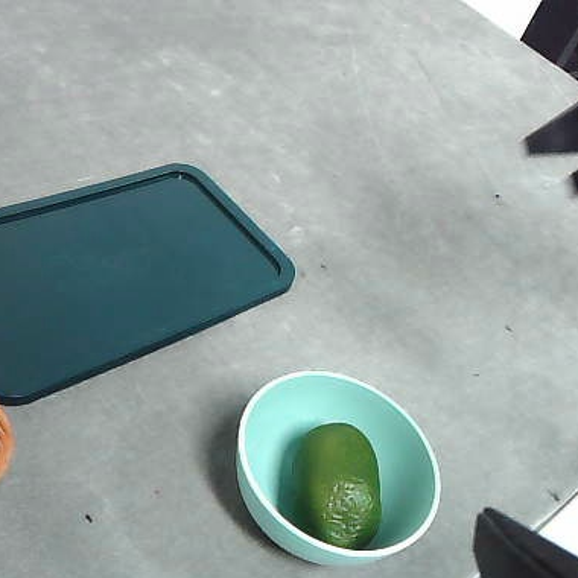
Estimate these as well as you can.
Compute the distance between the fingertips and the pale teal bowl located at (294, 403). 31.4cm, roughly.
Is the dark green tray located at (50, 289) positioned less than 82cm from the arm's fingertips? Yes
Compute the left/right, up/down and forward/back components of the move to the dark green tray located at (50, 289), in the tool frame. You'd move 12.1cm left, 4.8cm down and 36.4cm forward.
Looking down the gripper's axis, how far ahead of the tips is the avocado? 24.1cm along the approach axis.
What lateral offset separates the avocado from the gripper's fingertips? Approximately 6.3cm right.
